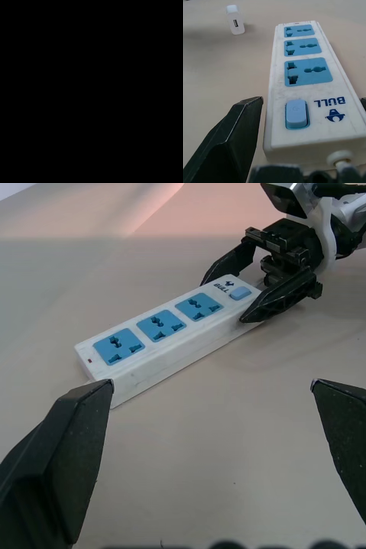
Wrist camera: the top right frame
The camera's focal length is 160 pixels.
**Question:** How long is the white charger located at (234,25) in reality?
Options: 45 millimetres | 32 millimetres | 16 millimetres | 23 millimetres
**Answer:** 45 millimetres

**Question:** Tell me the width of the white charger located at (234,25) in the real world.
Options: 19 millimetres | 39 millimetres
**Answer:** 19 millimetres

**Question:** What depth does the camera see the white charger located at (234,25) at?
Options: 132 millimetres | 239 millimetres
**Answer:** 239 millimetres

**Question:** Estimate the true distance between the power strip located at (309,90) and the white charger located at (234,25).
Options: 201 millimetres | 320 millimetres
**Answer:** 201 millimetres

